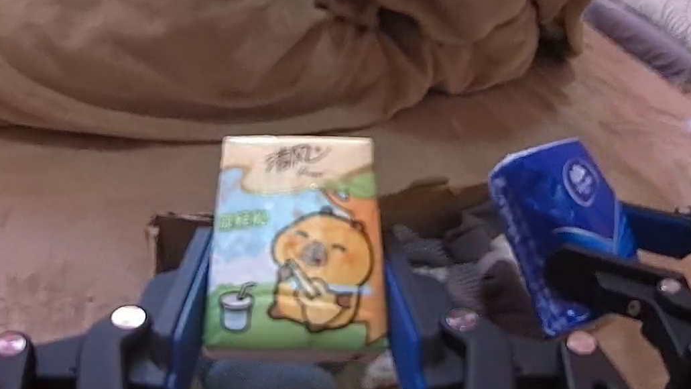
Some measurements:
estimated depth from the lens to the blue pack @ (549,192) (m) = 0.13
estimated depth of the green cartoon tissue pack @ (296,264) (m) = 0.10
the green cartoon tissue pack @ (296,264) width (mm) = 43
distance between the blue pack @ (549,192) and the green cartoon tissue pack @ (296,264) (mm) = 99
